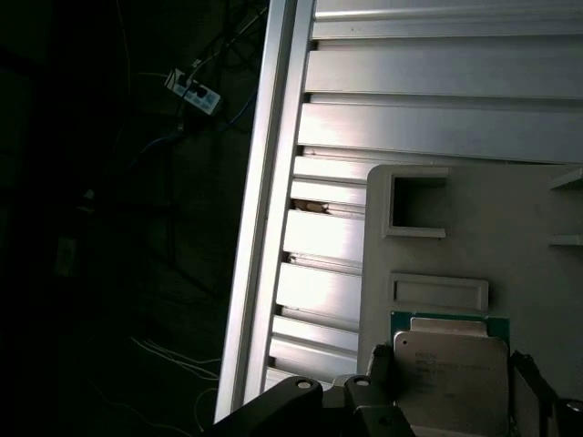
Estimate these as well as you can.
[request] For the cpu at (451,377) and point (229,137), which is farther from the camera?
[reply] Point (229,137)
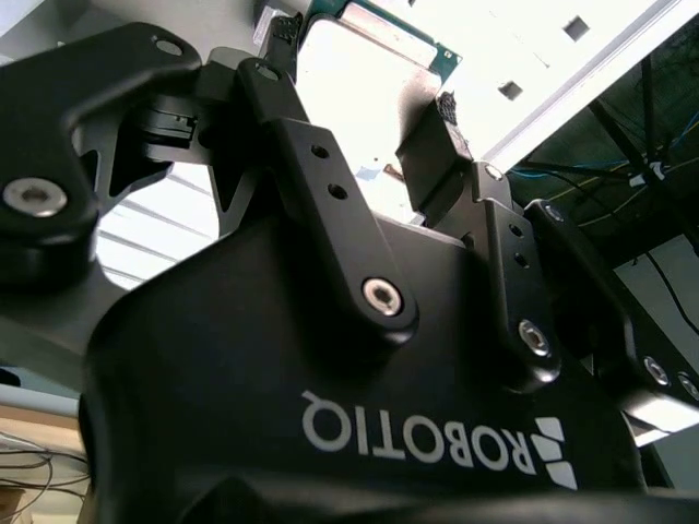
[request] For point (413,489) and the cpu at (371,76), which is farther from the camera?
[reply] The cpu at (371,76)
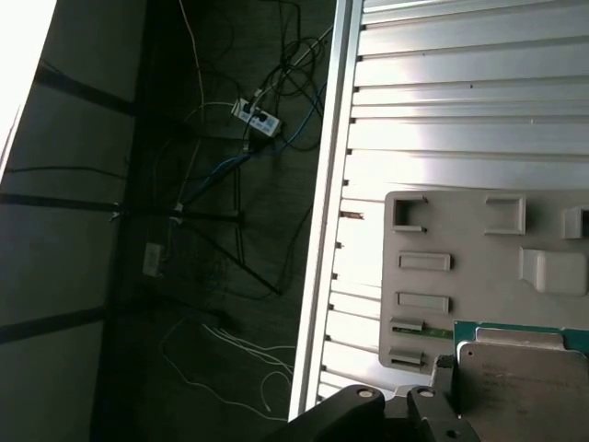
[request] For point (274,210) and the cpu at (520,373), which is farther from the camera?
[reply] Point (274,210)
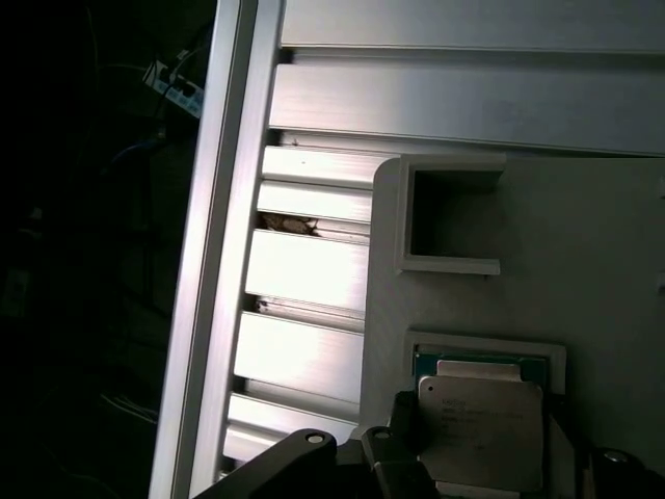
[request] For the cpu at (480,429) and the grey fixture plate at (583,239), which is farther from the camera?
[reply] The grey fixture plate
